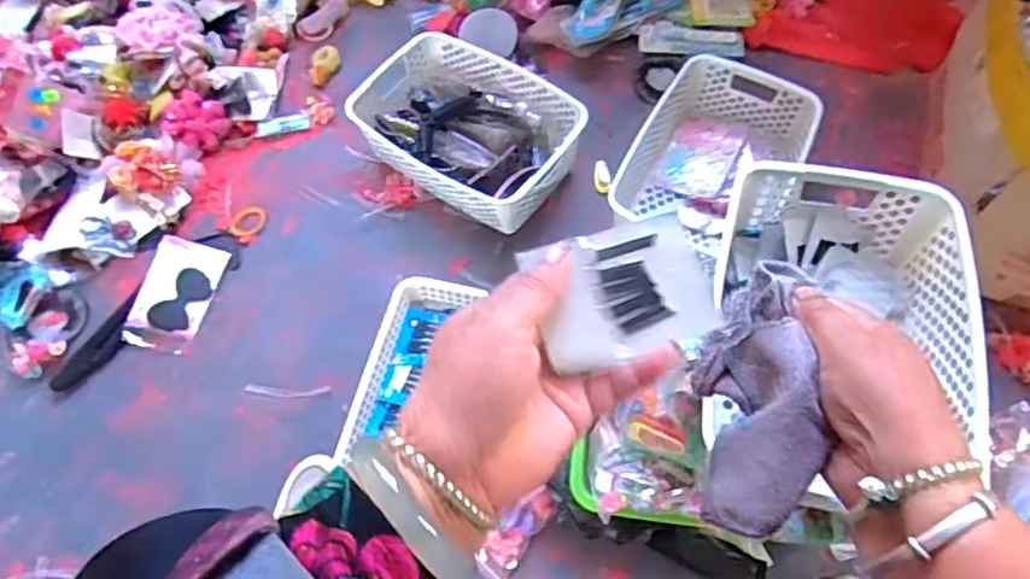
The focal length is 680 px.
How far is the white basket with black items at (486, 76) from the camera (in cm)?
95.3
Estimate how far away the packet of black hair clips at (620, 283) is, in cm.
32.8
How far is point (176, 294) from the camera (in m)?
0.894
